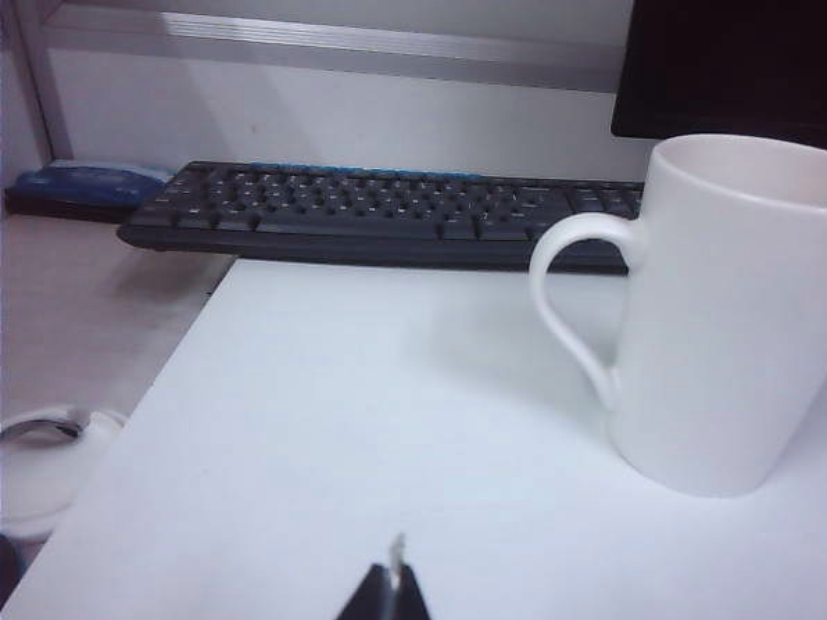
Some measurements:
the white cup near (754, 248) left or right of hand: Right
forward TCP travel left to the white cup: 0.118m
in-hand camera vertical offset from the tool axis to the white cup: 0.008m up
